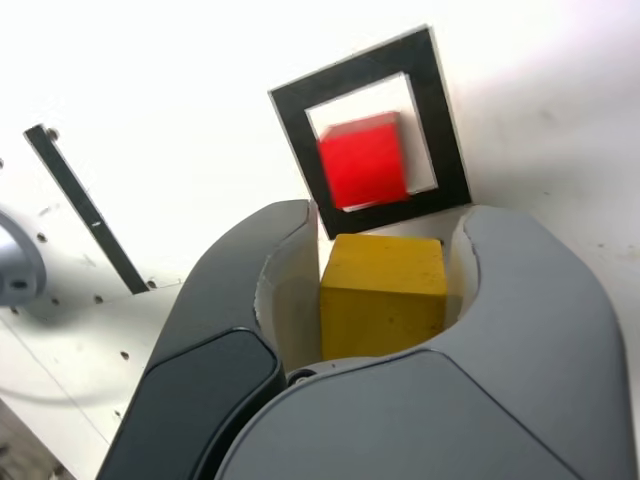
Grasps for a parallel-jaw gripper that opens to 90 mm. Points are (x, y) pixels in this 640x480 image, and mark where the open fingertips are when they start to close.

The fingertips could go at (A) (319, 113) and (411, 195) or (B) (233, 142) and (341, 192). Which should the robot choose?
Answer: A

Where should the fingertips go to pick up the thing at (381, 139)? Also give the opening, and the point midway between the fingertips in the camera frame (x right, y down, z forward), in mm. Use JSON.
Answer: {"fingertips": [[318, 165], [423, 142]], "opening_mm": 64, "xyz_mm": [31, -51, 232]}

